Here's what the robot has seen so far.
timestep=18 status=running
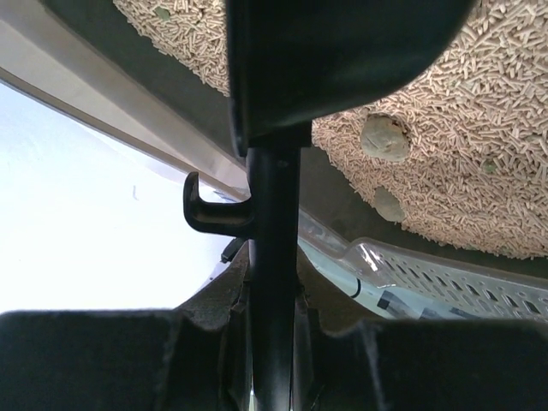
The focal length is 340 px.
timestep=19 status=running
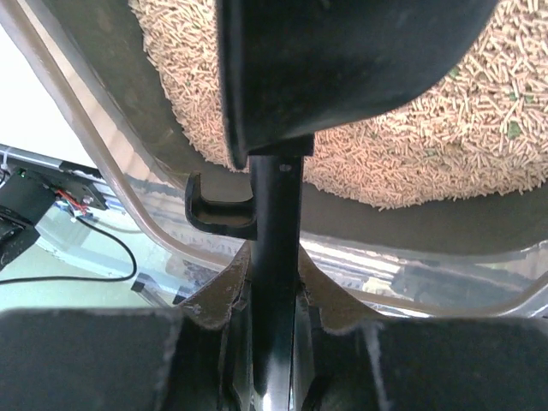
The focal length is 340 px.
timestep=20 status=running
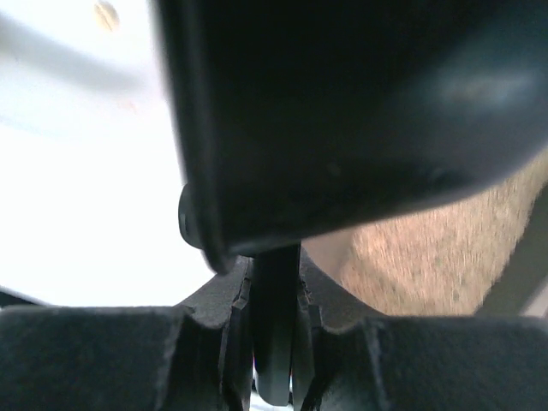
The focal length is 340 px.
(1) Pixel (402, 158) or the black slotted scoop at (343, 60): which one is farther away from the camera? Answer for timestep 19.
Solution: Pixel (402, 158) is further away.
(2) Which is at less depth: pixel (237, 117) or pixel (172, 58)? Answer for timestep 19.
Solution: The nearer one is pixel (237, 117).
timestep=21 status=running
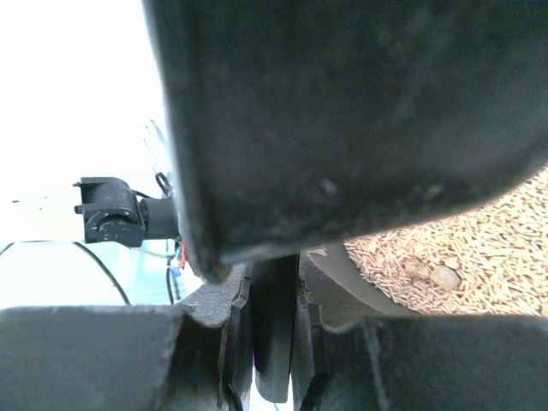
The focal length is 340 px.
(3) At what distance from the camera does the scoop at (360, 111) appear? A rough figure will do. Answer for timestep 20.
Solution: 0.04 metres.
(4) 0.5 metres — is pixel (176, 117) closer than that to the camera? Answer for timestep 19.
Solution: yes
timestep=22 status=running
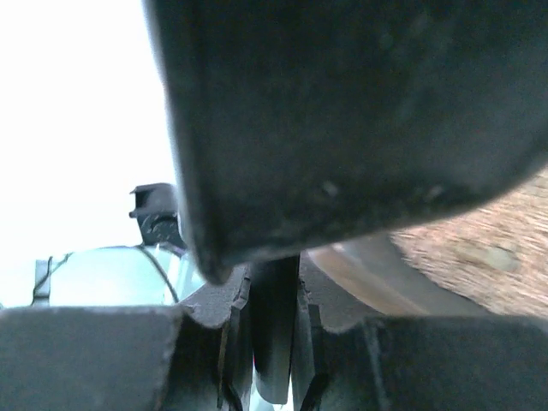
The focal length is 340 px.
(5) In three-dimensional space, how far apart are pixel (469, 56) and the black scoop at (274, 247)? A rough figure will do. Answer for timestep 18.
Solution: Just about 0.13 metres.
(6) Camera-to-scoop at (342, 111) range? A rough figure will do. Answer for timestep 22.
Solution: About 0.05 metres.
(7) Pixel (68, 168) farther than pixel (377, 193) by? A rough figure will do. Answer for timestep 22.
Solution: That's about 0.65 metres.
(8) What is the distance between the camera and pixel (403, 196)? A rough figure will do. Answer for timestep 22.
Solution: Its depth is about 0.07 metres.
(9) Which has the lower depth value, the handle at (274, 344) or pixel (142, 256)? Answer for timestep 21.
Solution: the handle at (274, 344)
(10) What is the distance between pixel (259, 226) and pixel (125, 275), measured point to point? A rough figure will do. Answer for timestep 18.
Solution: My estimate is 0.81 metres.
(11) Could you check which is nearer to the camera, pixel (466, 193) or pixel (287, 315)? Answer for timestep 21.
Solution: Pretty sure it's pixel (466, 193).
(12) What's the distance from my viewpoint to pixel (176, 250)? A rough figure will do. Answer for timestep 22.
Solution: That's 0.49 metres.
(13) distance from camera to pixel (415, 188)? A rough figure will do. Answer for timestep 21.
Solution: About 0.06 metres from the camera.
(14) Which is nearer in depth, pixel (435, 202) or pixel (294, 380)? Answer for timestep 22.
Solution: Pixel (435, 202) is in front.
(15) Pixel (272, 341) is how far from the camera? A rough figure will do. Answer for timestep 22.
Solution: The camera is 0.10 metres from pixel (272, 341).
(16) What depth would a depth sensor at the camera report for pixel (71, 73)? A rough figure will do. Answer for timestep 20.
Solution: Somewhere near 0.23 metres.
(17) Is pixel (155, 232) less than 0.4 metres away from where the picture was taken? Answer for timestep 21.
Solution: no
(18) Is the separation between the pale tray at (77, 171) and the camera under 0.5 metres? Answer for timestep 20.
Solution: yes
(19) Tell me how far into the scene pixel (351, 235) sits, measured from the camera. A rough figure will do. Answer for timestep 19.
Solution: 0.24 metres from the camera.
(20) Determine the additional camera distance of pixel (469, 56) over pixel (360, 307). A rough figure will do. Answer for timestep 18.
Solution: Roughly 0.07 metres.
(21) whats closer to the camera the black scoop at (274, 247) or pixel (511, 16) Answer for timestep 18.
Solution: The black scoop at (274, 247).
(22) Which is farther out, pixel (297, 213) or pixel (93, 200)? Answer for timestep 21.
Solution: I'd go with pixel (93, 200).
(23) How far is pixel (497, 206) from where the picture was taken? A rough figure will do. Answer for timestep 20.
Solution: 0.33 metres.
